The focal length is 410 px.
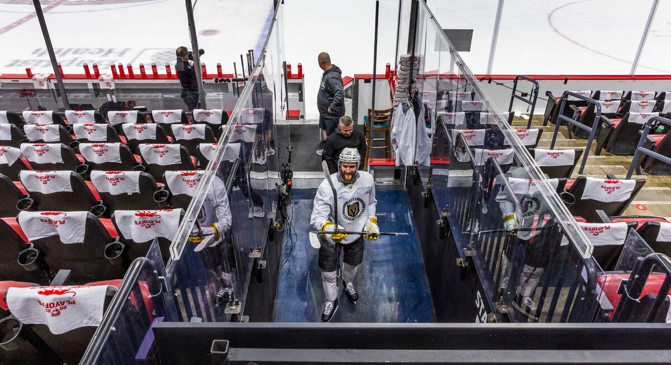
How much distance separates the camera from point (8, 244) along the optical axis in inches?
104

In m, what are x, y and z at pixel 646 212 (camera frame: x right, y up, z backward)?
(3.50, -0.33, -4.63)

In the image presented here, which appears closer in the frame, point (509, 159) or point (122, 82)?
point (509, 159)

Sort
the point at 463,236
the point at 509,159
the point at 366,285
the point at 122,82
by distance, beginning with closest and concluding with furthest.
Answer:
the point at 509,159, the point at 463,236, the point at 366,285, the point at 122,82

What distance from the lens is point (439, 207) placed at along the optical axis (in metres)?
3.92

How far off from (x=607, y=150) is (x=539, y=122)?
8.77 ft

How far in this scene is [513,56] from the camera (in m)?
12.9

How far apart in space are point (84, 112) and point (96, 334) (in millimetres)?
5713

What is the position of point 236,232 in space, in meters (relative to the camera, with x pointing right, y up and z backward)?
(-0.63, -0.32, -2.62)

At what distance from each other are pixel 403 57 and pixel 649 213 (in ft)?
11.7

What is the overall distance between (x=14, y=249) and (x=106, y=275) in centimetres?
57

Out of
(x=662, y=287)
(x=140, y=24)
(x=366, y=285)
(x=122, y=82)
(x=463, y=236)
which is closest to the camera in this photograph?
(x=662, y=287)

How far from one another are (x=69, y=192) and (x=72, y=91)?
5310mm

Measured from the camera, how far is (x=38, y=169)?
13.4ft

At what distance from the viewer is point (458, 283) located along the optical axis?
132 inches

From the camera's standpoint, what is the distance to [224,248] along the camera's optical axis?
2.32m

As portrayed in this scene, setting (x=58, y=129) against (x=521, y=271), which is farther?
(x=58, y=129)

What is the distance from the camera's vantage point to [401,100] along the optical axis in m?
5.99

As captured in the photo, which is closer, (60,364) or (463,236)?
(60,364)

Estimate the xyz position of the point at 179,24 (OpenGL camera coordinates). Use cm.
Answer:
(-584, 589, -1534)

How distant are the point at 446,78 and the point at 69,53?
12.8m

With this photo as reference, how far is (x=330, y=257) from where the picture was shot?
143 inches

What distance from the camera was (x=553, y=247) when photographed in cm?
202
